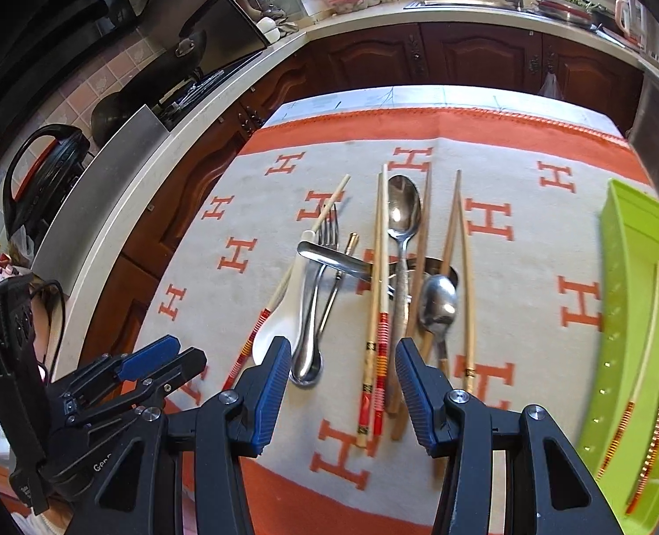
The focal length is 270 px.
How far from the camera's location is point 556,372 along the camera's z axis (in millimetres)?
133

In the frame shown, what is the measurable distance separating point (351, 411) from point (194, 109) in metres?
0.609

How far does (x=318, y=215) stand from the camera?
286 millimetres

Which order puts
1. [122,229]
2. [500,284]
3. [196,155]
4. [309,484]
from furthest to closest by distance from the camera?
[196,155] > [122,229] > [500,284] > [309,484]

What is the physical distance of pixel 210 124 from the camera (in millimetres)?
443

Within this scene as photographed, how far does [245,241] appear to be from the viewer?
30.8 centimetres

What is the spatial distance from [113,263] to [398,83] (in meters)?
0.899

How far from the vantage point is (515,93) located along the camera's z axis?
1.003ft

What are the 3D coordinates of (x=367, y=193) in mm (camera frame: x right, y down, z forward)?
(40, -80, 278)

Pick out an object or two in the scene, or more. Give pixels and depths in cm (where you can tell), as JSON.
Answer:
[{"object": "fork", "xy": [327, 230], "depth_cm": 26.8}, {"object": "green tray", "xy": [638, 329]}]

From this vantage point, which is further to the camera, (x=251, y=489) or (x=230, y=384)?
(x=230, y=384)

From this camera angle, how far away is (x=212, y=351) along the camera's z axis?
0.247 metres

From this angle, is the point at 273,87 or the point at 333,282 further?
the point at 273,87

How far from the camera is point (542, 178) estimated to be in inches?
8.36

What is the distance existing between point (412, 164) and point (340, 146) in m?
0.110

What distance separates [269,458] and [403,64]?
95.5 centimetres

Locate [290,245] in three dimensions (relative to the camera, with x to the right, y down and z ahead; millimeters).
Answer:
(-41, -23, 278)

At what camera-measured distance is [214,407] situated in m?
0.071
